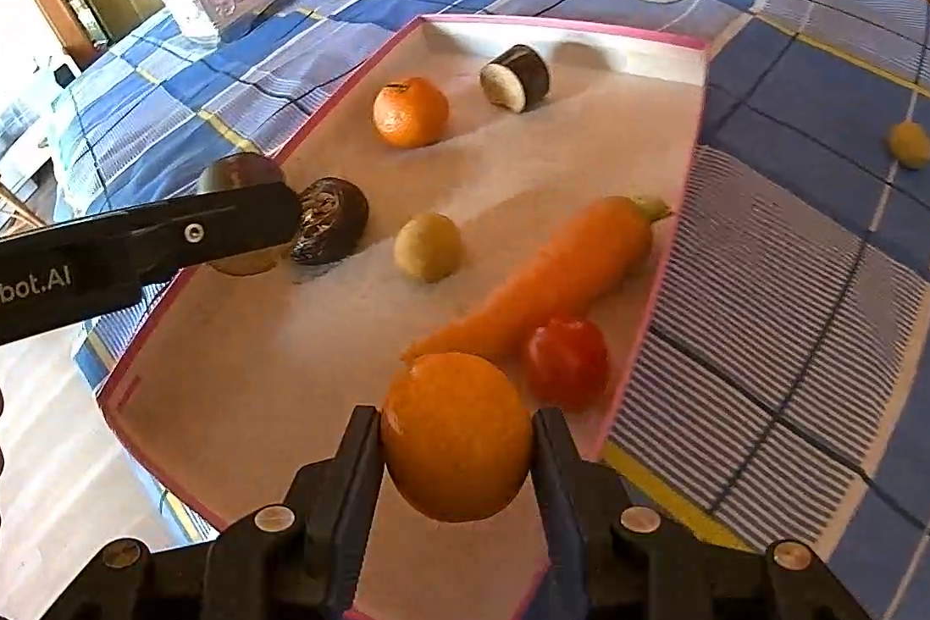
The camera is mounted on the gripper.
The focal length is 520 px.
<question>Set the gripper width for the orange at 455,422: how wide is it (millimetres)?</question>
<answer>32 mm</answer>
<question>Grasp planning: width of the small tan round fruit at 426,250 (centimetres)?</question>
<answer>2.7 cm</answer>
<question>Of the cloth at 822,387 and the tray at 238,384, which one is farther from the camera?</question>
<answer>The tray</answer>
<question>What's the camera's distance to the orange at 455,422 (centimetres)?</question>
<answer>10.4 cm</answer>
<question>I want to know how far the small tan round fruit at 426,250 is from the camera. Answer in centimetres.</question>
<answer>20.2 cm</answer>
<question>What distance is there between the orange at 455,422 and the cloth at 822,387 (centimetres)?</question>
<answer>14.1 cm</answer>
